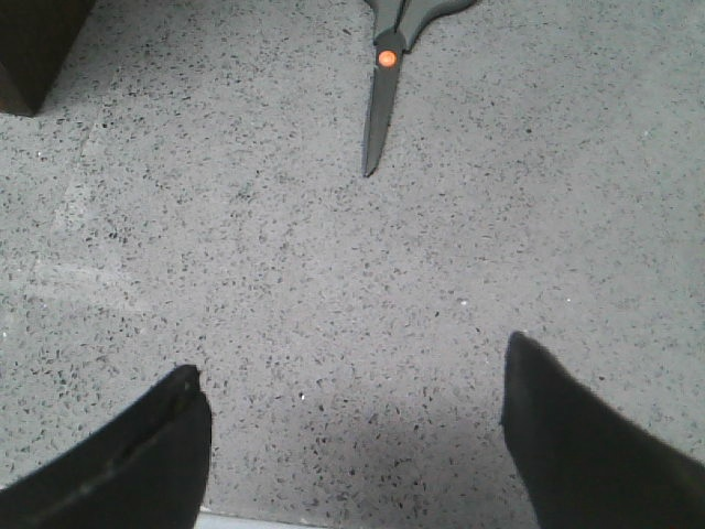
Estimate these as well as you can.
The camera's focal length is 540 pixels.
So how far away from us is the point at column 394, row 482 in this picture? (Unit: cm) 22.2 cm
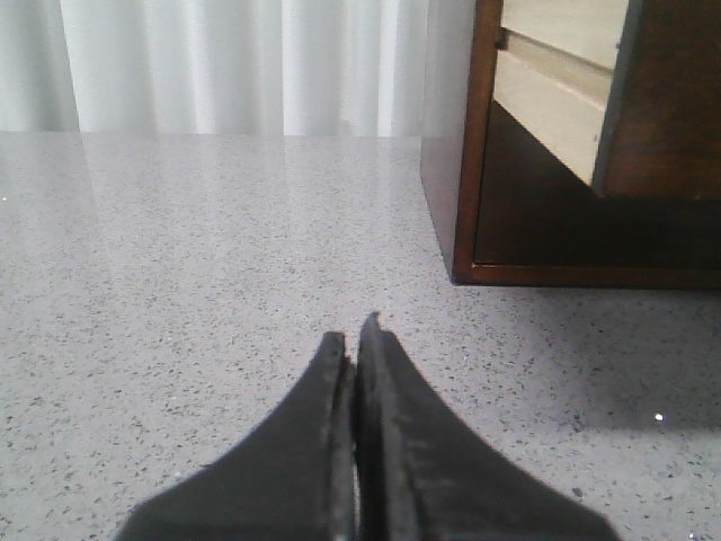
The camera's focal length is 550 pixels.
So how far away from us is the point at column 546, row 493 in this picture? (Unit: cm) 6.2 cm
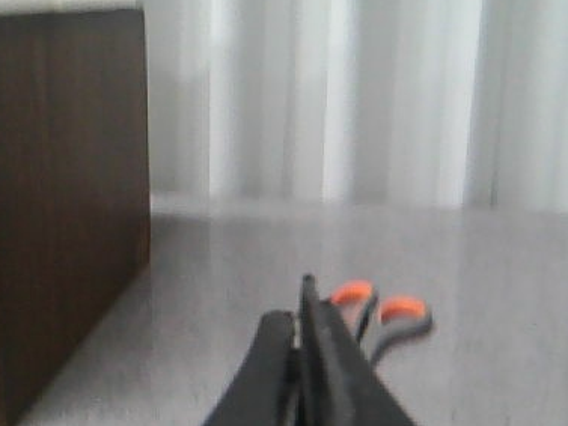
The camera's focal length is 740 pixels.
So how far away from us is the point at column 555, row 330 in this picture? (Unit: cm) 52.3 cm
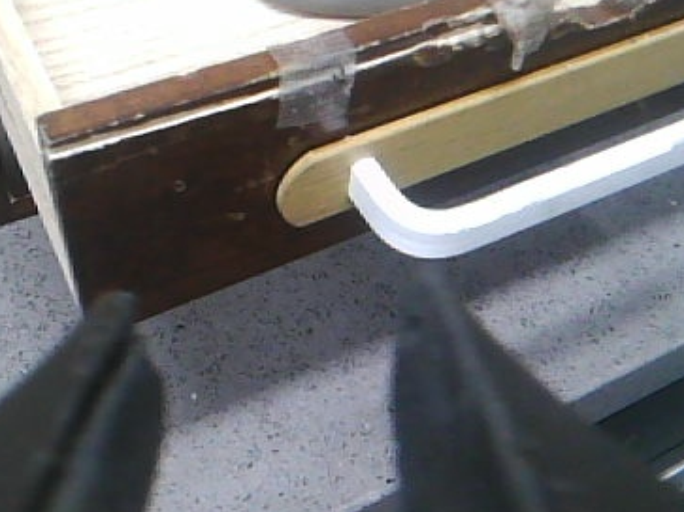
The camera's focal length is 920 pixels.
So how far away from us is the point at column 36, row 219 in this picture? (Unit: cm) 41.2 cm
